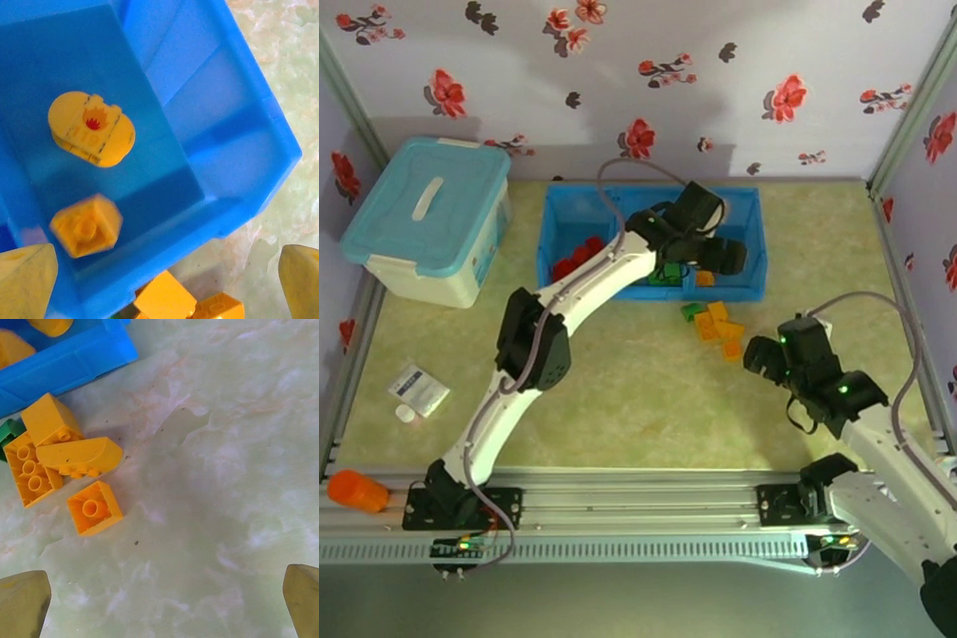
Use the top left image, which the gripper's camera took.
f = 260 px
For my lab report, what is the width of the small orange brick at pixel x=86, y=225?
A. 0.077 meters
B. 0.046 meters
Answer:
B
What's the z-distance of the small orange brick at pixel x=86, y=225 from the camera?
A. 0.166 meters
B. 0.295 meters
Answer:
A
